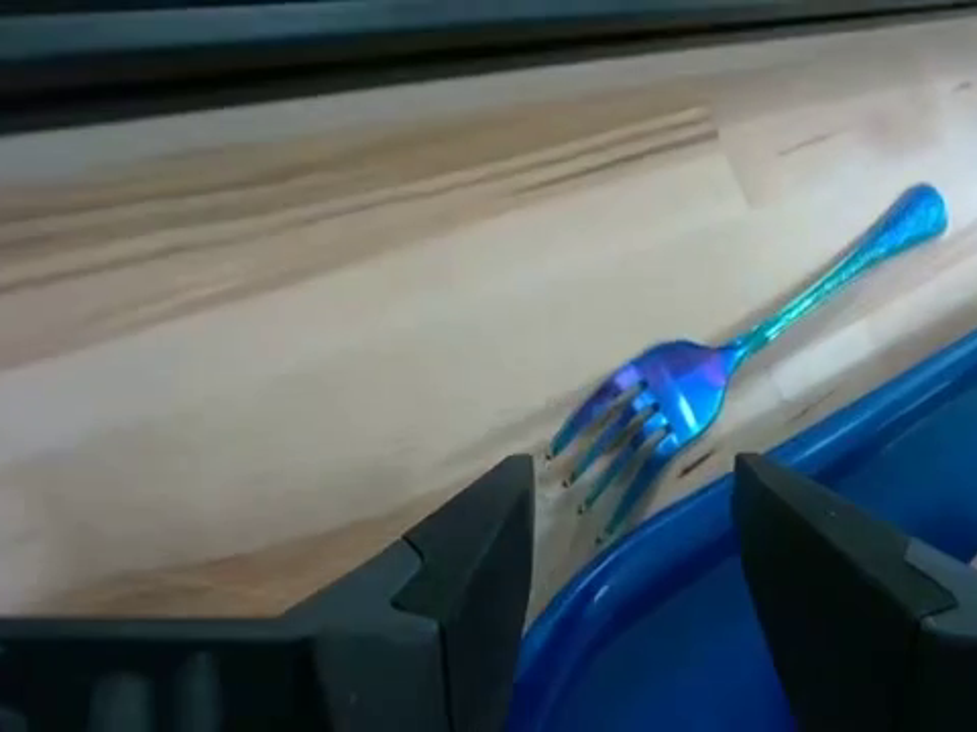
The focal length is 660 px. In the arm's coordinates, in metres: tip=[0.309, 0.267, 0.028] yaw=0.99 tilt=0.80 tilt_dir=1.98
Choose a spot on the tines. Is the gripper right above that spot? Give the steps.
Tines: at (623, 432)
Going straight down, the gripper lands at: (553, 504)
Error right in the picture ≈ 0.017 m
Error up in the picture ≈ 0.017 m
Picture right, in the arm's axes = (cos(yaw), sin(yaw)) = (cos(0.99), sin(0.99)) = (0.549, 0.836)
Picture up, in the arm's axes = (-sin(yaw), cos(yaw)) = (-0.836, 0.549)
Move = error right × picture right + error up × picture up = 0.017 × (0.549, 0.836) + 0.017 × (-0.836, 0.549) = (-0.005, 0.024) m
Target = tip + move = (0.309, 0.267) + (-0.005, 0.024) = (0.304, 0.291) m
Length of the move = √((-0.005)² + 0.024²) = 0.025 m
Lined up (within 0.02 m)? 0.025 ≥ 0.02, so no
